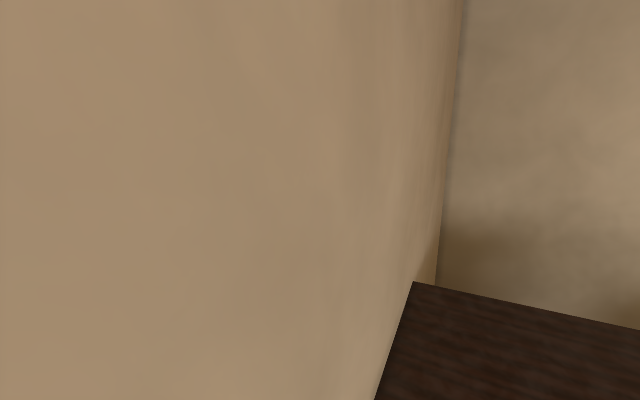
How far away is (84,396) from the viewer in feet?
0.405

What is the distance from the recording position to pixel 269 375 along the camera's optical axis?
0.253 metres

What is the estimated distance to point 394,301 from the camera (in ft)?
2.493

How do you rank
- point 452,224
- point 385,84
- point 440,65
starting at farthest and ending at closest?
1. point 452,224
2. point 440,65
3. point 385,84

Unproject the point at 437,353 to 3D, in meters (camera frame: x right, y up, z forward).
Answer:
(0.285, -0.372, 0.767)

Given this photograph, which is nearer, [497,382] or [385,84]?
[385,84]

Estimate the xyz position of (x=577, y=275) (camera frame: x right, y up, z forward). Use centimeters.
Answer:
(146.1, -42.8, 179.7)

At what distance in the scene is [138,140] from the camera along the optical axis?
0.131 m

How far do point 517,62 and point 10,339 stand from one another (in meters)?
1.976

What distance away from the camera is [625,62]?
1.416 m

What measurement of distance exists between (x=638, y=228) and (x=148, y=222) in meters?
2.237

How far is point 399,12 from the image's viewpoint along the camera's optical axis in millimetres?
487

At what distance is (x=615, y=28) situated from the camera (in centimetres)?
139.3

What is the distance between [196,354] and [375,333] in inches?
19.38

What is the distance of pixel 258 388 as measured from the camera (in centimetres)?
24.0

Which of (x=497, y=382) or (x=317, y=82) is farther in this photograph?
(x=497, y=382)

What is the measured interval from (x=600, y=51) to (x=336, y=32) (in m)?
1.781

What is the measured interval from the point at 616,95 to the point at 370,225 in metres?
1.712

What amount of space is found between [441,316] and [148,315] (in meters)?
0.890

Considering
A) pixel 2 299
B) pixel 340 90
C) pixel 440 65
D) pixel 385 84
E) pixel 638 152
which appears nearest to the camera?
pixel 2 299

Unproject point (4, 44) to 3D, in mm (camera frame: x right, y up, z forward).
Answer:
(-91, 45, 91)

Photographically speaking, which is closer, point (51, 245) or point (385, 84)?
point (51, 245)

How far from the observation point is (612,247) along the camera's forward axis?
167.8 centimetres
